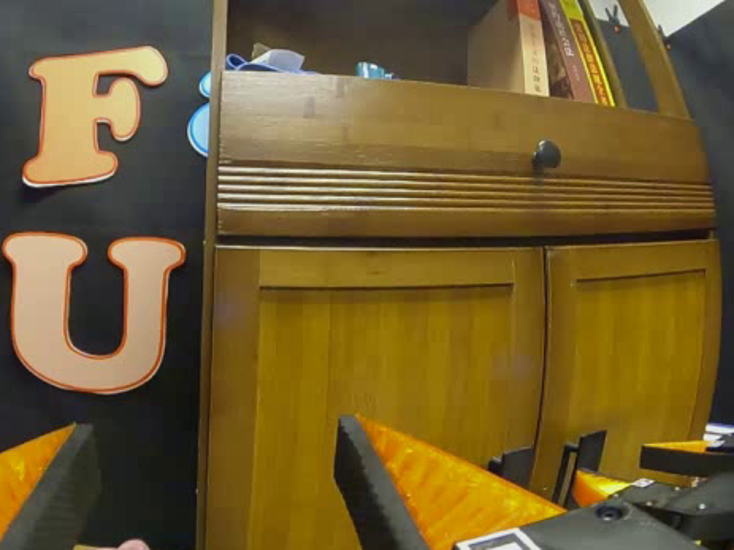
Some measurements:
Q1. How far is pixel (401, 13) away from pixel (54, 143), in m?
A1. ~0.727 meters

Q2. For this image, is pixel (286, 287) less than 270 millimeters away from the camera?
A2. no

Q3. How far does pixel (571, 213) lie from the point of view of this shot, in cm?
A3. ~44.5 centimeters

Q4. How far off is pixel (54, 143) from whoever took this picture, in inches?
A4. ~30.4 inches

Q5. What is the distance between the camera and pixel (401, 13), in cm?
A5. ~85.0 centimeters

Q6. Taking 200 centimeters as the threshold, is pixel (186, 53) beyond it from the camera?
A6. no

